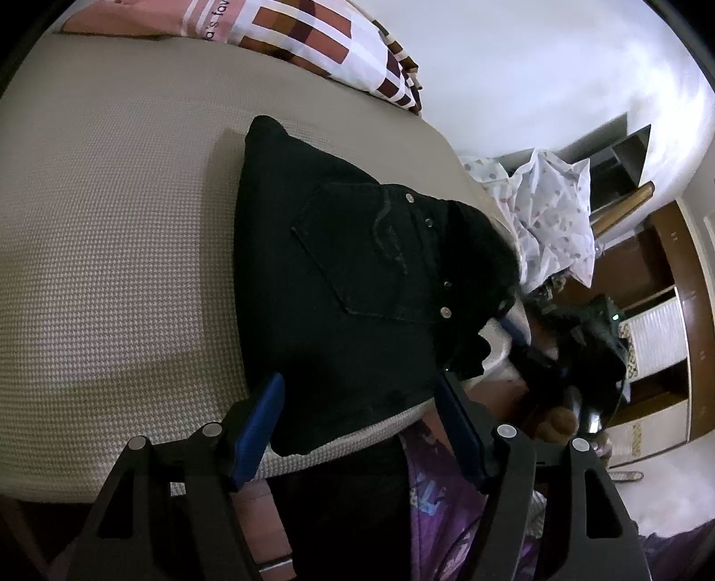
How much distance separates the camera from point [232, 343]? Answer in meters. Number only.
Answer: 0.149
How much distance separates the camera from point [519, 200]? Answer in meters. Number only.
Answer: 0.888
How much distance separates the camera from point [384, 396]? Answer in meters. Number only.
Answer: 0.164
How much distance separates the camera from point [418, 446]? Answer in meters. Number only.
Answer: 0.215
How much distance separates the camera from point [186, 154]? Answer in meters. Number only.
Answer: 0.169
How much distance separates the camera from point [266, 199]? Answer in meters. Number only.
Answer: 0.166
